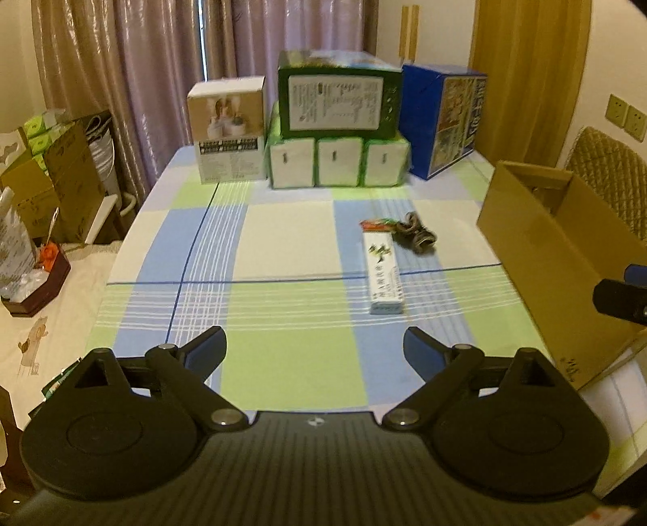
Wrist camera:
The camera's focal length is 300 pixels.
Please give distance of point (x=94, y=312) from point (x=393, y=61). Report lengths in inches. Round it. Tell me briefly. Point (x=94, y=312) and point (x=393, y=61) sit about 54 inches from each other.
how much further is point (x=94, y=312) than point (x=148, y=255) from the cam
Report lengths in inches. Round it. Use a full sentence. The additional distance from the camera to point (x=94, y=312), beyond point (x=148, y=255), is 9 inches.
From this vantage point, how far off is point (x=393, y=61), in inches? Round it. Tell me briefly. The image puts point (x=393, y=61) at a depth of 40 inches.
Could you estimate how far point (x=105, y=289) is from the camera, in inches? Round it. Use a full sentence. Seen from the camera, point (x=105, y=289) lies at a depth of 14 inches.
